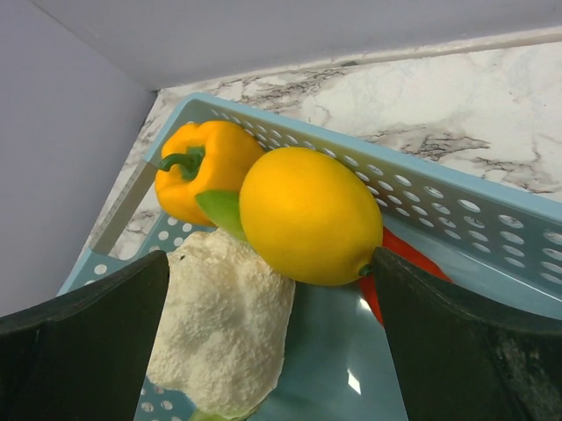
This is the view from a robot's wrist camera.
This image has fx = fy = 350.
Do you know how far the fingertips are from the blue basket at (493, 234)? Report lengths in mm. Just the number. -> 93
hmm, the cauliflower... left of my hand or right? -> left
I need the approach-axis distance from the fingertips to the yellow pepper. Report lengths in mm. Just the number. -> 89
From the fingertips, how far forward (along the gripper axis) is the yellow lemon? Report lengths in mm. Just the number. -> 7
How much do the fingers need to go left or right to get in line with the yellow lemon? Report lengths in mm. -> right 17
